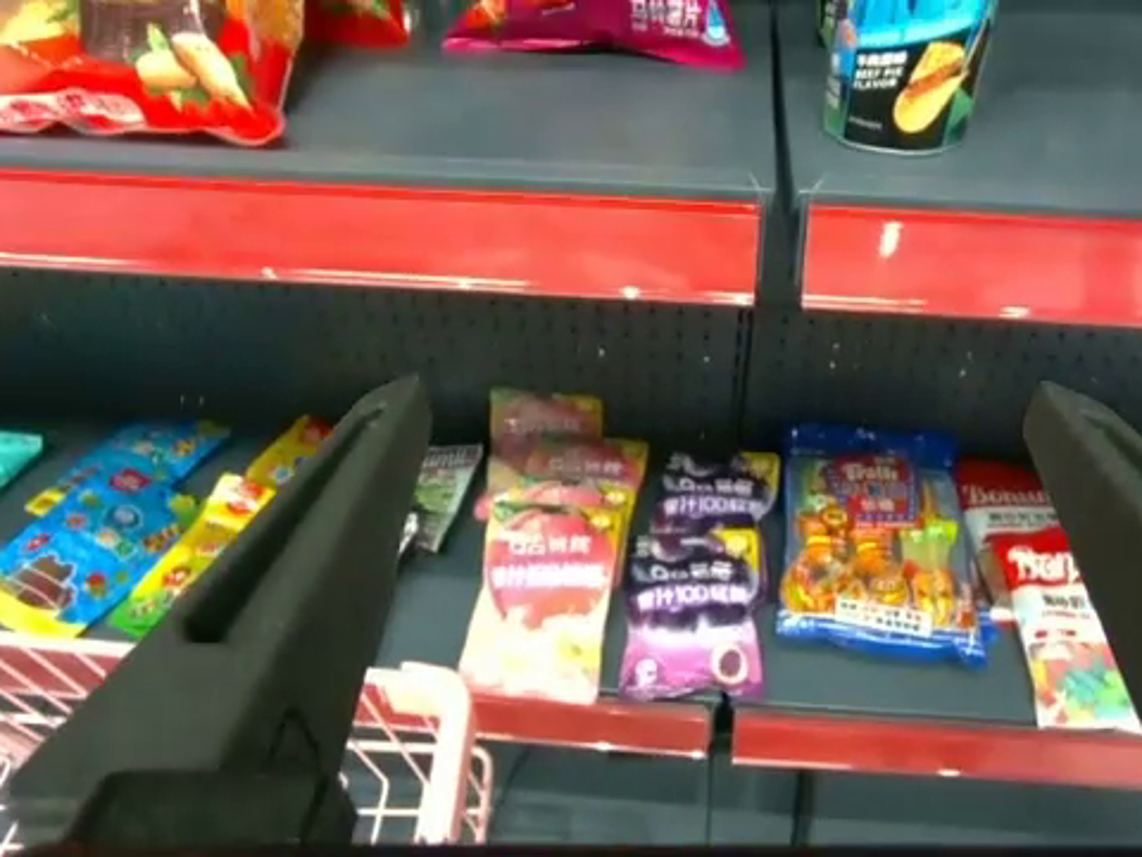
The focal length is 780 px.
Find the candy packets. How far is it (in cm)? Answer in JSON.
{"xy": [700, 572], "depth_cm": 65.6}
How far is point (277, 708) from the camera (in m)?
0.07
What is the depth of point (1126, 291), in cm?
29.3
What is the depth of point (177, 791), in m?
0.06
